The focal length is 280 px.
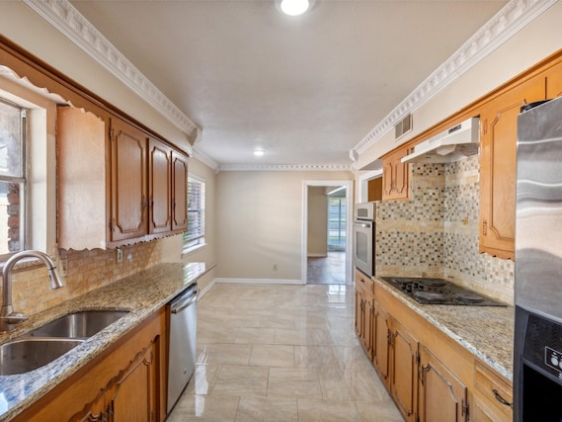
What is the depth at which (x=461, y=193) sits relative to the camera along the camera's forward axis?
2.41 meters

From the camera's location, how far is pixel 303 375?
269cm

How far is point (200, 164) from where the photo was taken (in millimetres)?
4980

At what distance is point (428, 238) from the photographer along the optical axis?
2654 millimetres

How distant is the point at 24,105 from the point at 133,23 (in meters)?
0.81

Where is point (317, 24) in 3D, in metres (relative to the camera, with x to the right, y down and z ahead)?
(0.19, -1.01, 1.51)

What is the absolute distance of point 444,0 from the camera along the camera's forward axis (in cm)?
137

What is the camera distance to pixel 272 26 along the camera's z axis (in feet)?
4.98

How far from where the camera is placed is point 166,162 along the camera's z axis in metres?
2.59

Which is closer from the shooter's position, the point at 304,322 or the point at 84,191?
the point at 84,191

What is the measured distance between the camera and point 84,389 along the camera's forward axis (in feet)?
3.76

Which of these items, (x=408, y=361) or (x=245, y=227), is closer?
(x=408, y=361)

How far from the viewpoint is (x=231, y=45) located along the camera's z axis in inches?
66.4

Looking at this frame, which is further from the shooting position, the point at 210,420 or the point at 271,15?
the point at 210,420

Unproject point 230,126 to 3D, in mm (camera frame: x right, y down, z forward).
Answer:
(-607, -1011, 3258)

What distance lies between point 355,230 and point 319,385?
1.69 m

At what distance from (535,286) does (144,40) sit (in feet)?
6.93

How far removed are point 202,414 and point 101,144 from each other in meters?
2.12

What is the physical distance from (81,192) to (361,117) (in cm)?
263

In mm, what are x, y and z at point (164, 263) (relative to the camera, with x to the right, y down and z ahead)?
(-1389, 620, 3212)

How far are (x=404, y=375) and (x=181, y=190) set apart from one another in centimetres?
260

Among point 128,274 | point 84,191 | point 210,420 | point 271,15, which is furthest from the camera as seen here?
point 128,274

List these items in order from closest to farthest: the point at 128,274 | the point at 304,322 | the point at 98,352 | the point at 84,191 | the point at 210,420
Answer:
1. the point at 98,352
2. the point at 84,191
3. the point at 210,420
4. the point at 128,274
5. the point at 304,322
